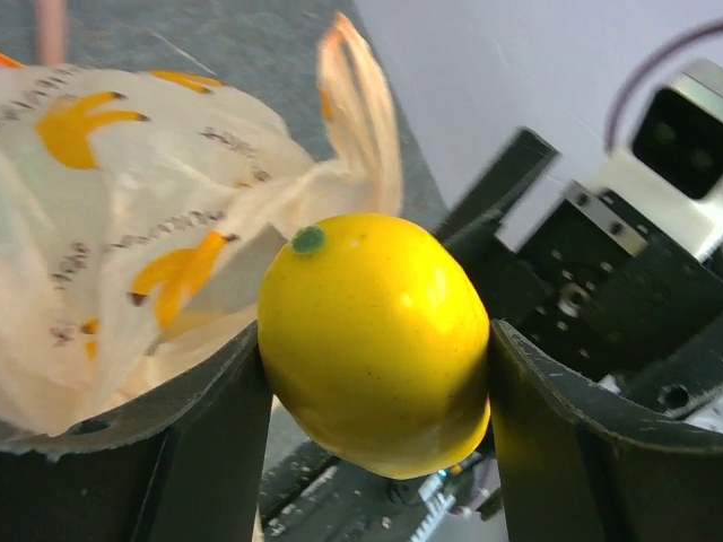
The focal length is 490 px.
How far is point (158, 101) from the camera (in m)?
0.29
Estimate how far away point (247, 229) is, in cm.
26.8
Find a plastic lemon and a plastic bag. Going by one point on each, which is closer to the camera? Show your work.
Plastic lemon: at (373, 318), depth ≈ 11.0 cm
Plastic bag: at (113, 189), depth ≈ 25.4 cm
Comparison: 11.0 < 25.4
Answer: plastic lemon
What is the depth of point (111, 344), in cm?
23.1
